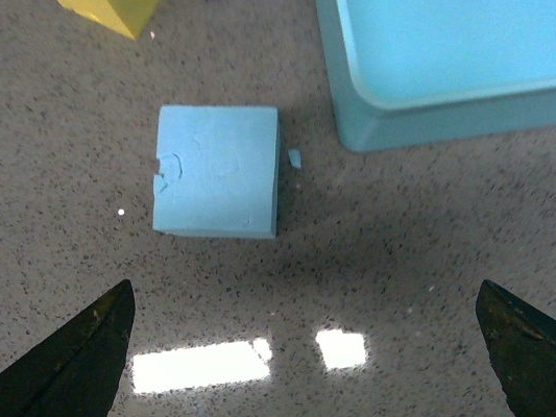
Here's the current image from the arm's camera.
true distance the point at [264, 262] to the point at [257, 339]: 4.5 cm
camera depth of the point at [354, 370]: 24.1 cm
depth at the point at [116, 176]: 25.7 cm
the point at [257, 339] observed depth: 24.4 cm
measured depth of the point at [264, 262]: 24.9 cm
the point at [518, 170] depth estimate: 25.2 cm
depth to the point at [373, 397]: 23.9 cm
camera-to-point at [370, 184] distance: 25.3 cm
